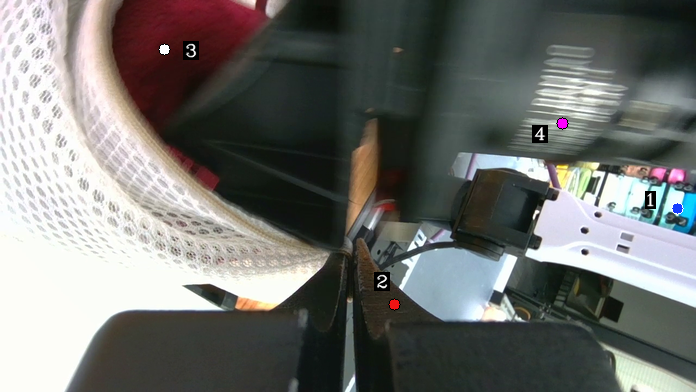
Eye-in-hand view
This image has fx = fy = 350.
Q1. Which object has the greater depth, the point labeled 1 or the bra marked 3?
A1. the point labeled 1

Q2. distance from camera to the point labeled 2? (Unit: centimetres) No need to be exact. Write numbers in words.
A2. eight centimetres

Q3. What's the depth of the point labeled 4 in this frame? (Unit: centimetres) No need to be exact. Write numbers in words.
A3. eight centimetres

